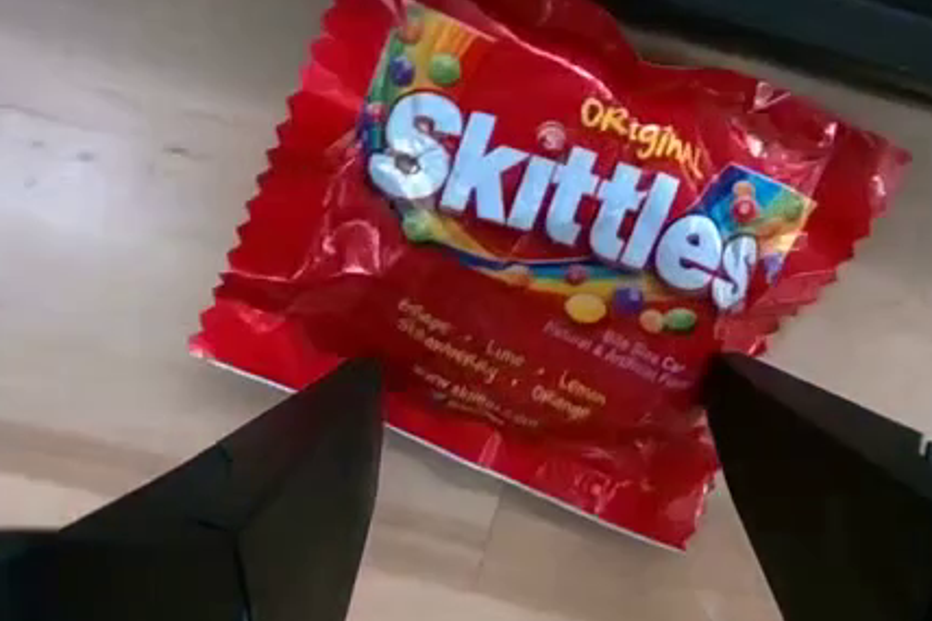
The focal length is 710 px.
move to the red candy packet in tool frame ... 0.1 inches left, 1.1 inches up and 0.2 inches back
